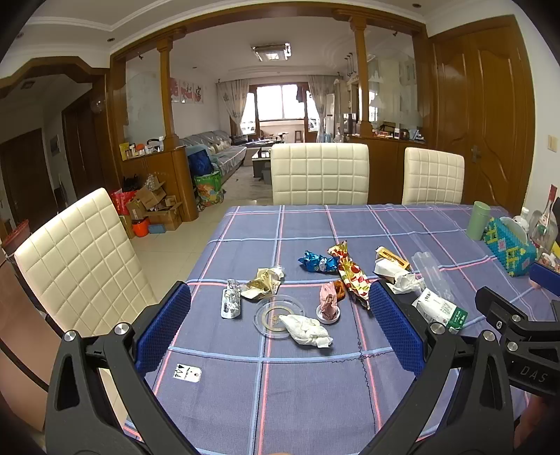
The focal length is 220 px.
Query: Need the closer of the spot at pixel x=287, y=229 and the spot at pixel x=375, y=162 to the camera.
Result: The spot at pixel x=287, y=229
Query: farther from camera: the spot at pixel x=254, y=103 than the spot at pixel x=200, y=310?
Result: Yes
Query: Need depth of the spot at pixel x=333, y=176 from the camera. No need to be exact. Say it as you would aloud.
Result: Eighty-three centimetres
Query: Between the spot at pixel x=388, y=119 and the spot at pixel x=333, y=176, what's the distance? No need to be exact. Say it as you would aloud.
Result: Two hundred ten centimetres
